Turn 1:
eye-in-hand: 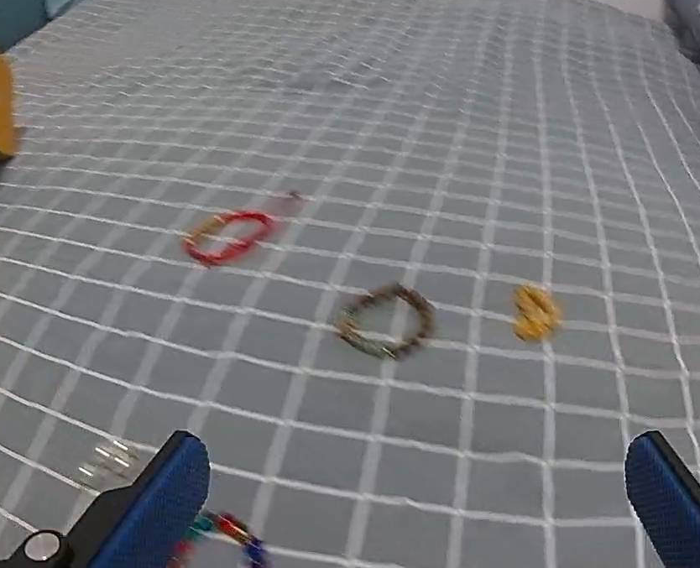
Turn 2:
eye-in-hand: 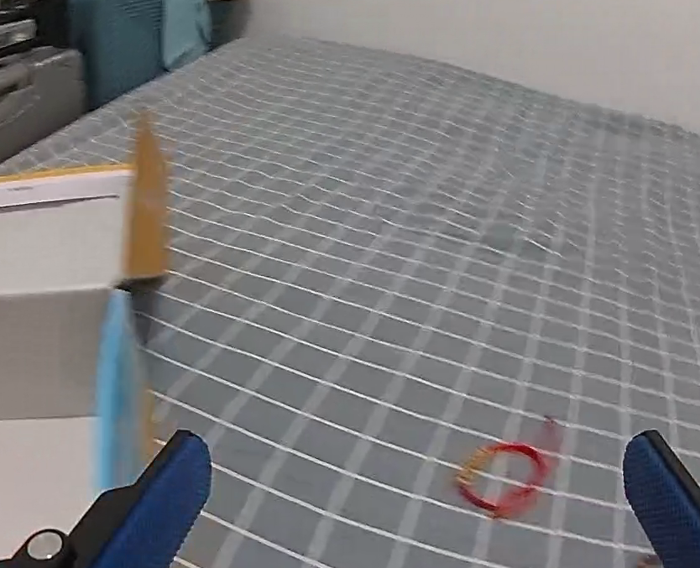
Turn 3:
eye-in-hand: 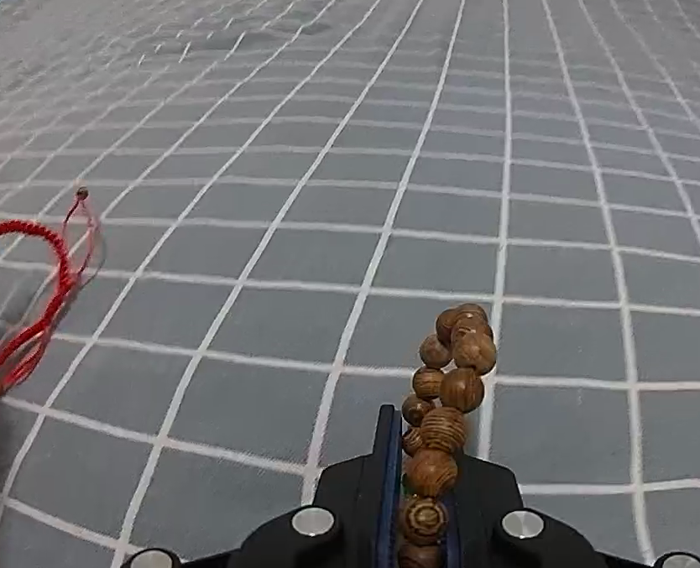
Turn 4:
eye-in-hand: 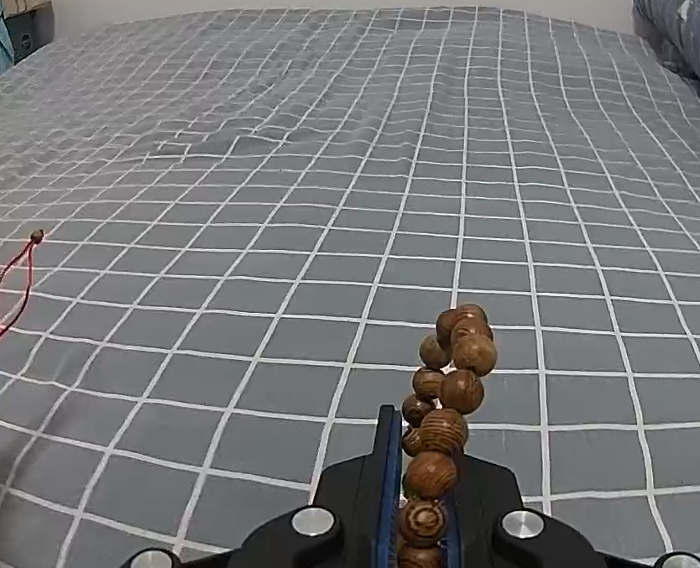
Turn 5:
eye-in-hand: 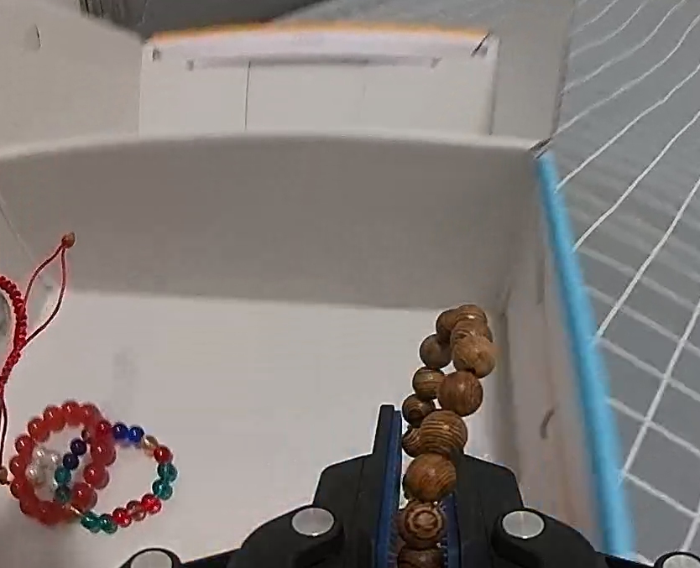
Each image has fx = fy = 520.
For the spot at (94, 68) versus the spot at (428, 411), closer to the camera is the spot at (428, 411).
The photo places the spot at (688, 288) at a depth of 32 centimetres.
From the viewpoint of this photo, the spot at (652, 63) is 63 centimetres away.
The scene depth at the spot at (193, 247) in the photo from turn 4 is 38 centimetres.
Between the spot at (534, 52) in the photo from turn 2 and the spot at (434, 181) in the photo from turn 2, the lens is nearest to the spot at (434, 181) in the photo from turn 2.
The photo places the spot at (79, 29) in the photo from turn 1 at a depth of 94 centimetres.
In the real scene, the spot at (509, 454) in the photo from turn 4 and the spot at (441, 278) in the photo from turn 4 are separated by 14 centimetres, point to point.
